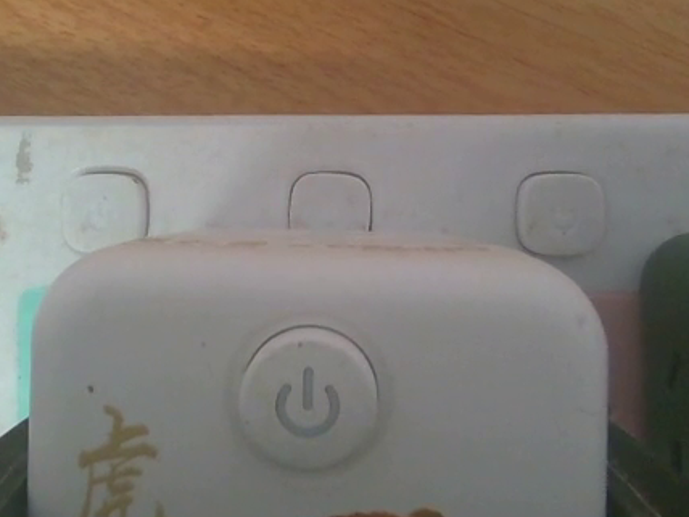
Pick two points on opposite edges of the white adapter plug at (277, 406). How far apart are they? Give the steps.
Physical size ≈ 5.4 cm
Edge pixels: (31, 406), (606, 406)
Size in the image = 606 − 31 = 575 px
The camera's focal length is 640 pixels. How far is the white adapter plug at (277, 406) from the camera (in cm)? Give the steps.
Depth = focal length × physical size ÷ size in the image = 640 × 5.4 ÷ 575 = 6.0 cm
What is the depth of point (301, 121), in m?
0.122
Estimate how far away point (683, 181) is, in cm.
11.6
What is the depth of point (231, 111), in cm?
14.8
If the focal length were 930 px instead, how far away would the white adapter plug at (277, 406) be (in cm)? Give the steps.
Depth = focal length × physical size ÷ size in the image = 930 × 5.4 ÷ 575 = 8.7 cm
